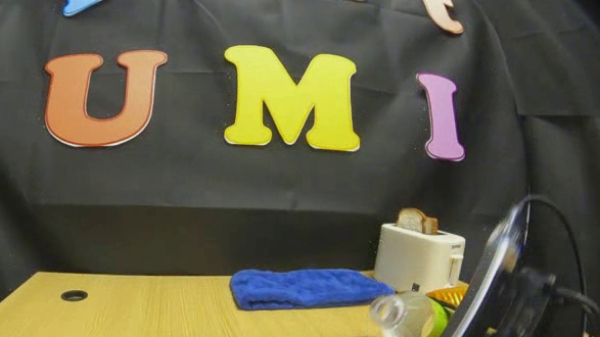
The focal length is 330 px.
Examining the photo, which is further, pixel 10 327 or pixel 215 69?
pixel 215 69

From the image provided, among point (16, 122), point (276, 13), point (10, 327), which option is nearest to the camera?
point (10, 327)

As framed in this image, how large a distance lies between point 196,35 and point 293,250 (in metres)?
0.641

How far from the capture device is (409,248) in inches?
25.57

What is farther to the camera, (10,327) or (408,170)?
(408,170)

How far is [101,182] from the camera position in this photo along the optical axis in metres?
0.604

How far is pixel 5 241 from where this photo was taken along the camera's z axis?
1.652ft

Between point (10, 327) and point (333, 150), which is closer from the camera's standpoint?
point (10, 327)

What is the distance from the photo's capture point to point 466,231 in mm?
914

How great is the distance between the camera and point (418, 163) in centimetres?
86.8

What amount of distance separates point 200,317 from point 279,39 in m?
0.748

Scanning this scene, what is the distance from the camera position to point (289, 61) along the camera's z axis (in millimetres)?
794

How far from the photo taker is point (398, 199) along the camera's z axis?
83.6 centimetres

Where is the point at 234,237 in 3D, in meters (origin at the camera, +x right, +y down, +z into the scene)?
(-0.142, 0.171, 0.690)

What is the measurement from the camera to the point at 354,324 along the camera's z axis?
19.57 inches

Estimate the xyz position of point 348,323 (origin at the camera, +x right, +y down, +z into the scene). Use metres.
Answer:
(0.100, 0.286, 0.501)

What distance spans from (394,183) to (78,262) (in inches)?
31.53

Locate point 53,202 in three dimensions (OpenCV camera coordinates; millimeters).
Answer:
(-523, 62, 555)

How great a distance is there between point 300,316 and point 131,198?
43.9 centimetres

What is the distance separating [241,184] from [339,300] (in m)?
0.346

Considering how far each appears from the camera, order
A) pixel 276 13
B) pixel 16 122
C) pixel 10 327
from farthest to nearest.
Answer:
pixel 276 13 > pixel 16 122 > pixel 10 327

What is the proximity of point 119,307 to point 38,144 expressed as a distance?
1.536ft

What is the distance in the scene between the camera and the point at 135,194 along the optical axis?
2.049 ft
